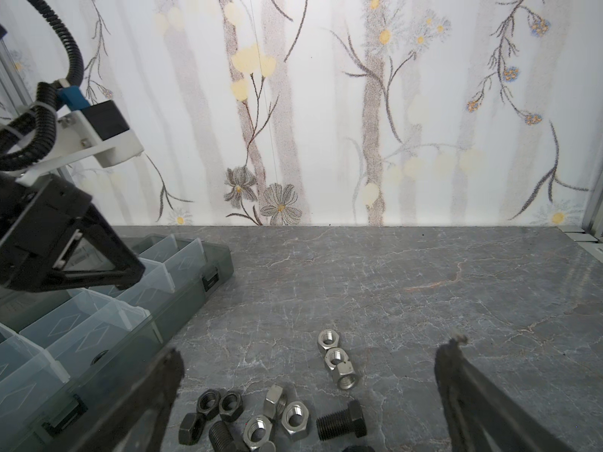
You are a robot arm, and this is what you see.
Prompt: If the black bolt at pixel (345, 421) started tipping sideways toward the black nut at pixel (231, 402), which side of the black bolt at pixel (345, 421), right or left as the camera sees it, would need a brace? Answer in JSON.
Response: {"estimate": "left"}

Prompt: After turning the printed photo 360 degrees, which side of the black nut at pixel (231, 402) is the black bolt at pixel (345, 421) on, left or right? Answer in JSON.
Response: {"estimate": "right"}

